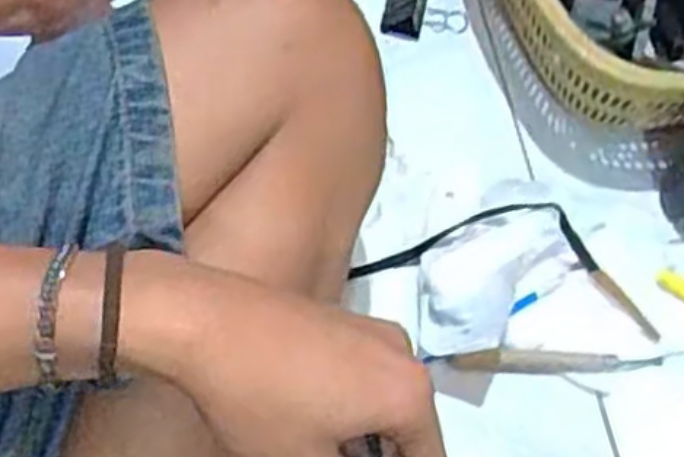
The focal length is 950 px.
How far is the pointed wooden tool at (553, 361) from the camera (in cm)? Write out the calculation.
Edges: (445, 357), (657, 365)
Physical size across the line of sight ≈ 12.2 cm
Size in pixels = √((657 - 445)² + (365 - 357)²) = 212 px
Depth = focal length · physical size / size in pixels = 950 · 12.2 / 212 = 54.7 cm
